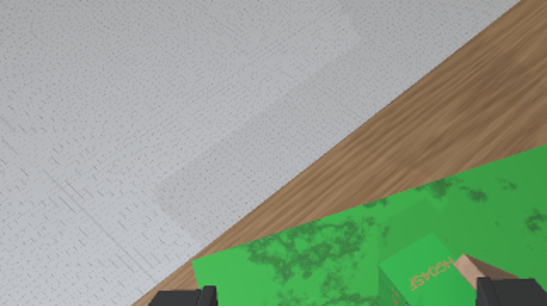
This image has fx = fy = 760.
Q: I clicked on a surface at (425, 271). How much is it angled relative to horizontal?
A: around 0°
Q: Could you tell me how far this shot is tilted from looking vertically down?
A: around 42°
